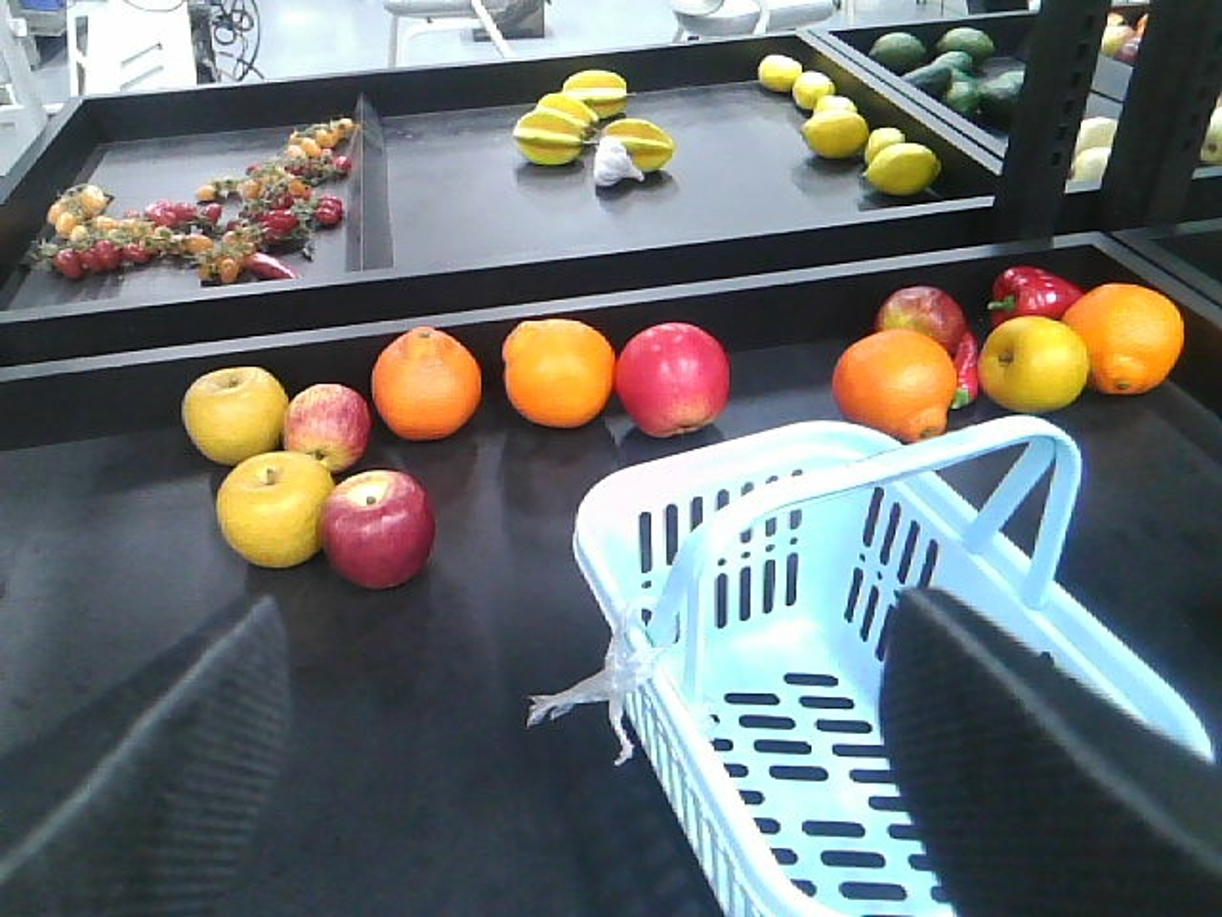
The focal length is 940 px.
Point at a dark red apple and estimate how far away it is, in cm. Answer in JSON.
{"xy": [927, 310], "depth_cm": 82.3}
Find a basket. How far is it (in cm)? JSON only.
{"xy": [760, 553], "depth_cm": 57.9}
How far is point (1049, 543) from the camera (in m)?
0.42
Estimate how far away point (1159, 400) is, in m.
0.81
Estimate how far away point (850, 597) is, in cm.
58.8
